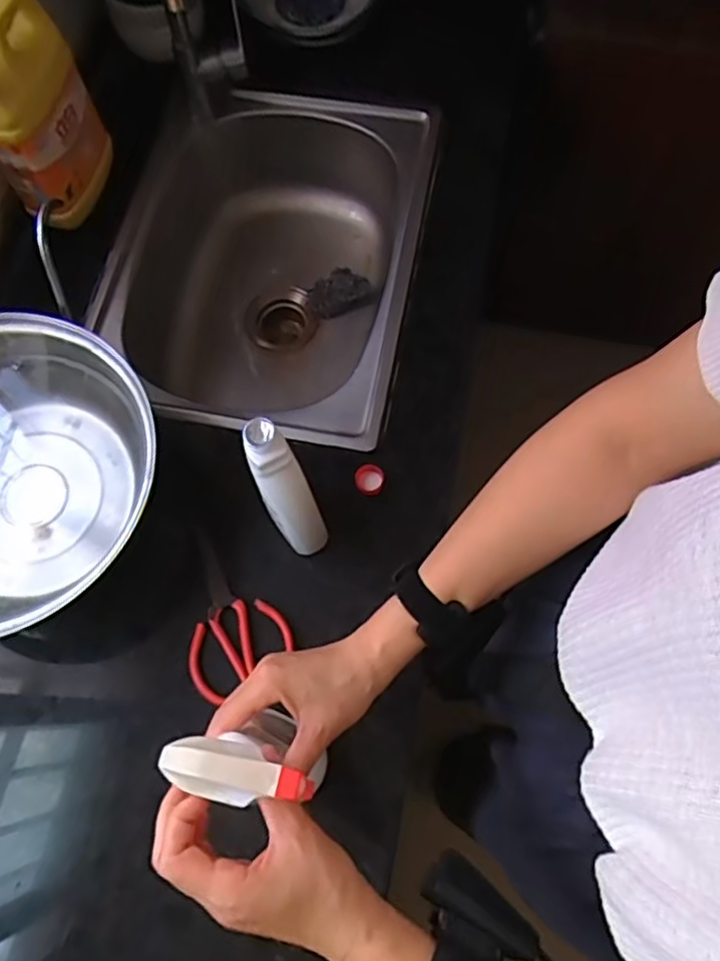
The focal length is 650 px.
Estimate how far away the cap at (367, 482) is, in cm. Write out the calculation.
Endpoints: (369, 463), (369, 495)
Real size ≈ 3.5 cm
Apparent size = 495 - 463 = 32 px
Depth = focal length * real size / apparent size = 650 * 3.5 / 32 = 71.1 cm
